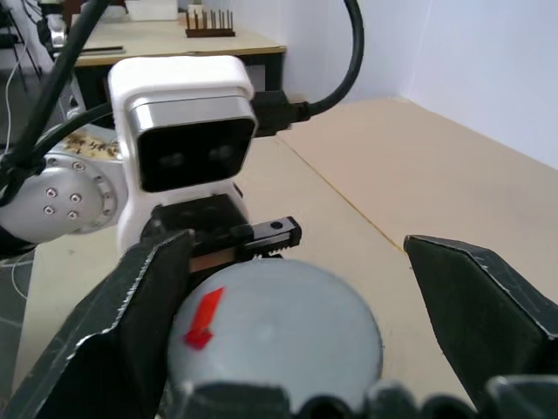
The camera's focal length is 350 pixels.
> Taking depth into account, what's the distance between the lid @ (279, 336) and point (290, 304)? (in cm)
0.9 cm
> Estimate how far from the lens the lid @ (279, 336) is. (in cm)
7.6 cm
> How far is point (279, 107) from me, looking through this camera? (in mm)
148 mm
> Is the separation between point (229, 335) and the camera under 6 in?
Yes
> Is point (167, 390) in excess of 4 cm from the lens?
Yes
